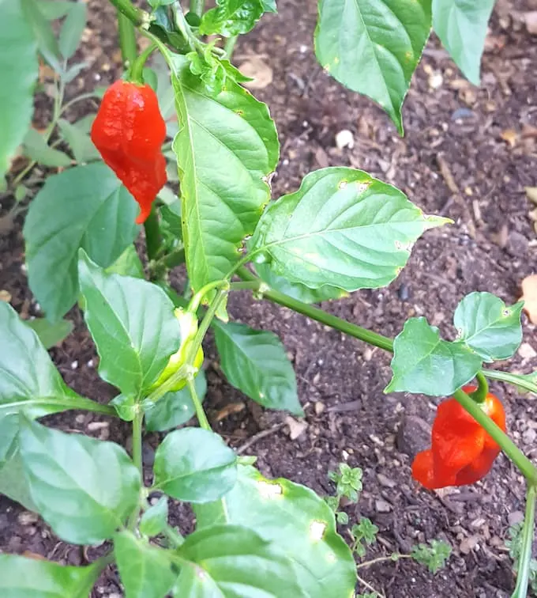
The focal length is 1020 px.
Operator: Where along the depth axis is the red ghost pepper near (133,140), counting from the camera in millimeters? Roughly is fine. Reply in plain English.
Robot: Approximately 477 mm.
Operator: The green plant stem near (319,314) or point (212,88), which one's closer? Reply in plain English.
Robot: The nearer one is point (212,88).
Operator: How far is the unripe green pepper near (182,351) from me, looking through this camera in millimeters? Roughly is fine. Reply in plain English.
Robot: I'd estimate 406 mm.
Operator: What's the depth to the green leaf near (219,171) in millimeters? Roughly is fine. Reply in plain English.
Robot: It's about 432 mm away.
